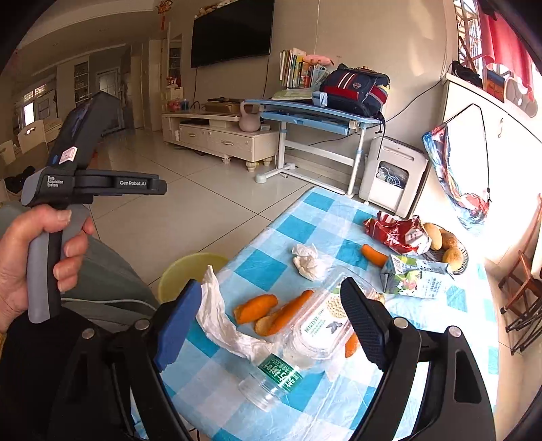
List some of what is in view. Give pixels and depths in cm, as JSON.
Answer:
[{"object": "table", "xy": [298, 231], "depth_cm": 36.2}]

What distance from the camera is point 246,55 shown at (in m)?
1.381

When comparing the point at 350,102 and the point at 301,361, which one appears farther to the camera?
the point at 350,102

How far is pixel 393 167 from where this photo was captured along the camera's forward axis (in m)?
1.051

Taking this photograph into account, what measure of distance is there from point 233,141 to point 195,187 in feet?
1.586

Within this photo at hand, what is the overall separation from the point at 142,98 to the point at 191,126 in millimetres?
2663

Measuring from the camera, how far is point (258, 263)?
29.7 cm

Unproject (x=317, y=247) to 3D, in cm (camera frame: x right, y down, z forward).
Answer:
(7.5, 3.1, 33.5)

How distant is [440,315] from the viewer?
0.721ft

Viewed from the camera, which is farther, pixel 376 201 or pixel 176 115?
pixel 176 115

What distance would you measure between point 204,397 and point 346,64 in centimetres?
168.6

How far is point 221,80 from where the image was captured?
1750 mm

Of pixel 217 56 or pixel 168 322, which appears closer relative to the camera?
pixel 168 322

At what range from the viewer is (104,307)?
0.946 feet

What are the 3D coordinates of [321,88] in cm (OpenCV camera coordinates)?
(26.7, -73.5, 90.1)

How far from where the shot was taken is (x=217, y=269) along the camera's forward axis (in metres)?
0.555

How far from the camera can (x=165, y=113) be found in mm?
2003

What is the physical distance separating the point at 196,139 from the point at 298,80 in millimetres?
1124
